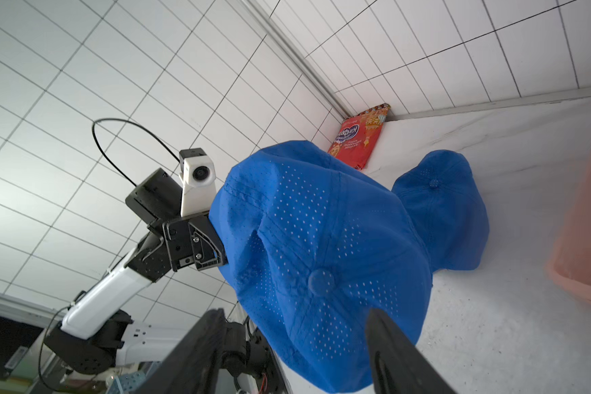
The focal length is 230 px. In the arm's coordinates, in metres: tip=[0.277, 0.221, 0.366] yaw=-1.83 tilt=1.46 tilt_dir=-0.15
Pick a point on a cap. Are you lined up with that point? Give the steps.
Cap: pixel (435, 189)
Going straight down, the gripper lands: below the picture
Gap right in the picture ~ 0.079 m
Gap up in the picture ~ 0.272 m
Picture right, in the arm's axes = (cos(yaw), sin(yaw)) = (cos(-1.83), sin(-1.83)) = (-0.256, -0.967)
Picture up, in the arm's axes = (-sin(yaw), cos(yaw)) = (0.967, -0.256)
Move = gap right * picture right + gap up * picture up = 0.079 * (-0.256, -0.967) + 0.272 * (0.967, -0.256) = (0.243, -0.146) m
Target = tip + move = (0.277, 0.221) + (0.243, -0.146) = (0.520, 0.075) m
Distance to move = sqrt(0.243**2 + (-0.146)**2) = 0.283 m
Lined up (within 0.02 m)? 0.283 >= 0.02, so no
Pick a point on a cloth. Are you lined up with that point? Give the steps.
Cloth: pixel (329, 256)
Going straight down, the gripper lands: below the picture
Gap right in the picture ~ 0.009 m
Gap up in the picture ~ 0.037 m
Picture right, in the arm's axes = (cos(yaw), sin(yaw)) = (cos(-1.83), sin(-1.83)) = (-0.256, -0.967)
Picture up, in the arm's axes = (-sin(yaw), cos(yaw)) = (0.967, -0.256)
Move = gap right * picture right + gap up * picture up = 0.009 * (-0.256, -0.967) + 0.037 * (0.967, -0.256) = (0.033, -0.018) m
Target = tip + move = (0.277, 0.221) + (0.033, -0.018) = (0.310, 0.203) m
Distance to move = sqrt(0.033**2 + (-0.018)**2) = 0.038 m
Lined up (within 0.02 m)? 0.038 >= 0.02, so no
